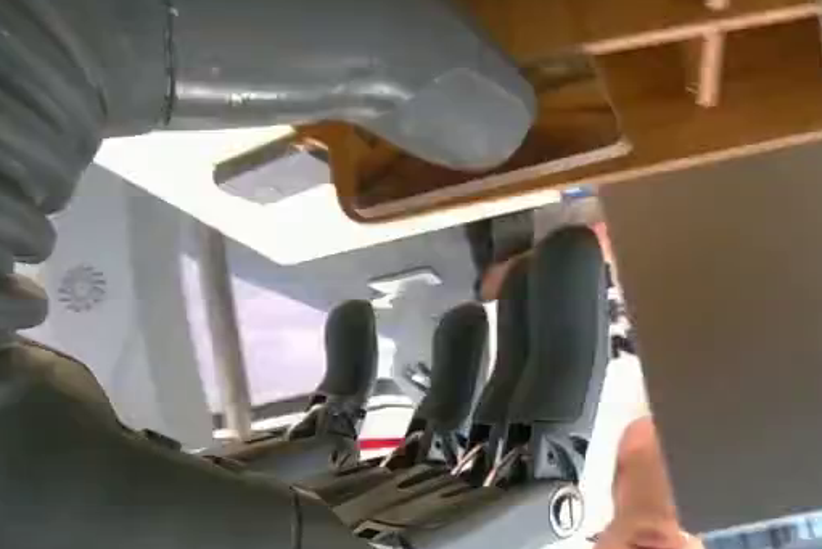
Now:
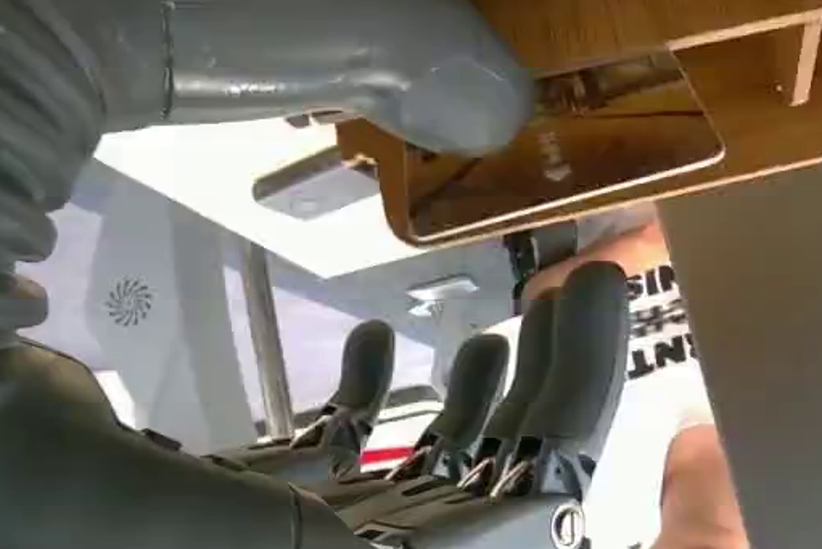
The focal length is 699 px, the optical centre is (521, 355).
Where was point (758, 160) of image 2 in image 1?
[663, 152]
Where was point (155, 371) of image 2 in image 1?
[109, 361]
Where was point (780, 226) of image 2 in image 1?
[711, 218]
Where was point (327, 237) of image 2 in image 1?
[286, 223]
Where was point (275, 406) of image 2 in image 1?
[233, 398]
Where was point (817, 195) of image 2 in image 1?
[745, 191]
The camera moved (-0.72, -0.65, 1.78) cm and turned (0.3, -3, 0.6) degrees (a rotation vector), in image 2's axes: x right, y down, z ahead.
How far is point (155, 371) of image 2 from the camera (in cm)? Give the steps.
In image 1: (109, 361)
Lens distortion: small
With the camera's turn undone = (109, 361) rotated by (-0.3, 3, -0.6) degrees = (157, 368)
Shift in y = 368 − 371 = -3 px, too small to triangulate
Depth by eye ≈ 132.9 cm
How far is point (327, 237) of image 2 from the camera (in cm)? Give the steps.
In image 1: (286, 223)
Lens distortion: small
With the camera's turn undone = (286, 223) rotated by (-0.3, 3, -0.6) degrees = (325, 231)
Shift in y = 231 − 237 = -6 px, too small to triangulate
Depth by eye ≈ 55.0 cm
